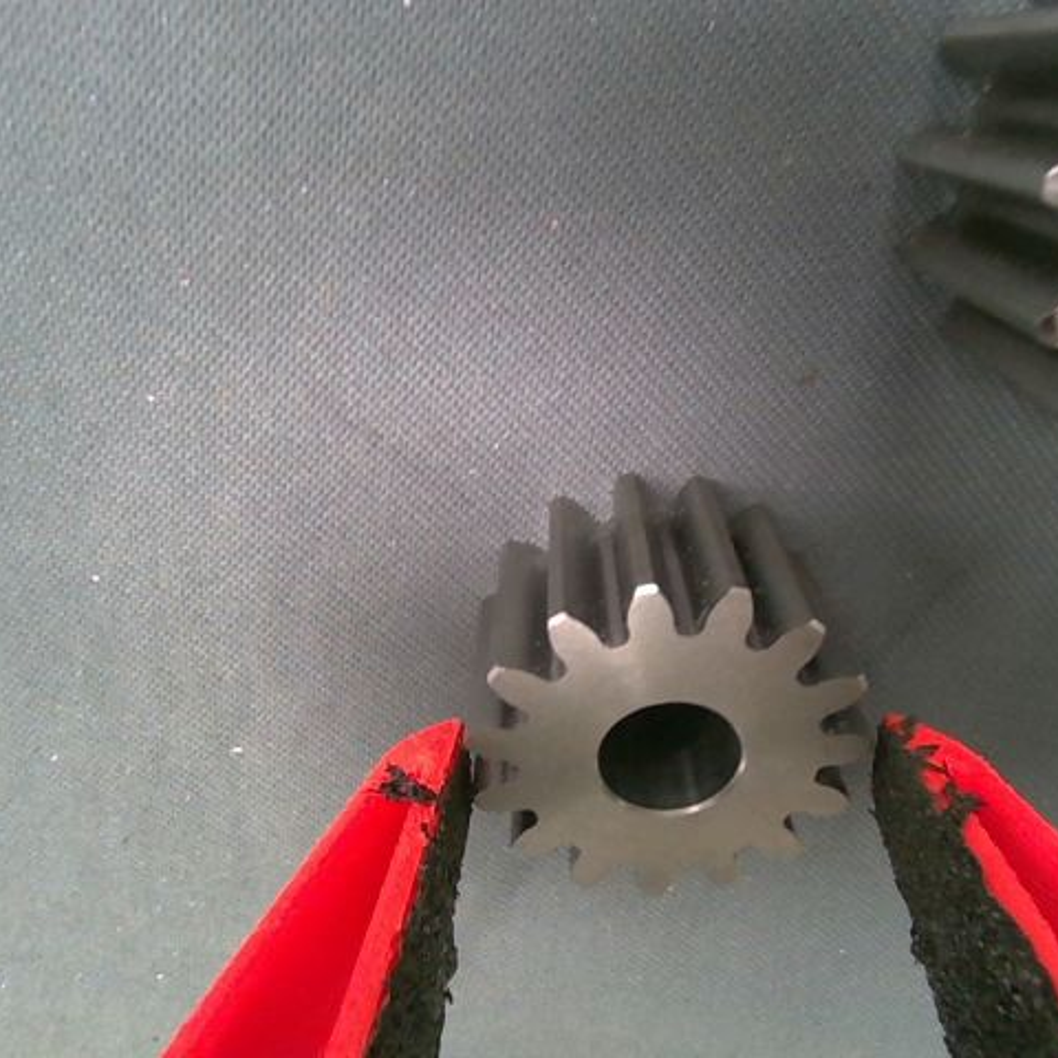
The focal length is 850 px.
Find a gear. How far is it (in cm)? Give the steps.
Position in the image: (664, 739)
Endpoints: (663, 889), (676, 504)
Apparent span = √((676 - 663)² + (889 - 504)²) = 385 px
Actual span ≈ 4.4 cm
Distance = focal length × actual span / apparent span = 850 × 4.4 / 385 = 9.7 cm
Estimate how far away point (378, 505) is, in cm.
9.9
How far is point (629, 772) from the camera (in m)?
0.09
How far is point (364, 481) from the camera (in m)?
0.10
